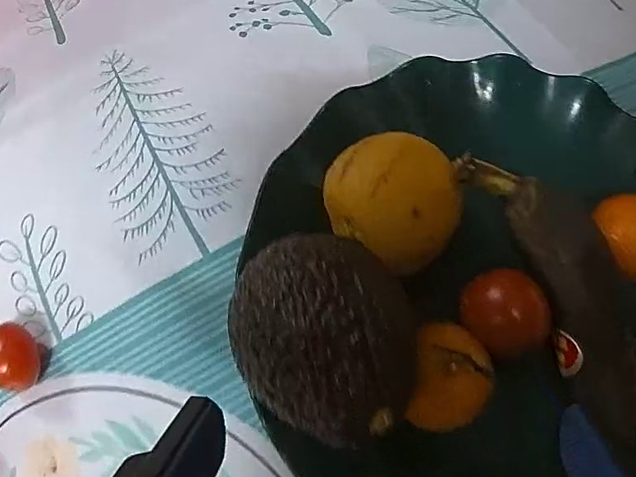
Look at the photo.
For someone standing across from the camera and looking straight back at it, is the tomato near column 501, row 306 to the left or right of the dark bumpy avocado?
Left
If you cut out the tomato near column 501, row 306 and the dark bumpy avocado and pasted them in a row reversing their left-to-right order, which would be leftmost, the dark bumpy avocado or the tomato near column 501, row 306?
The tomato
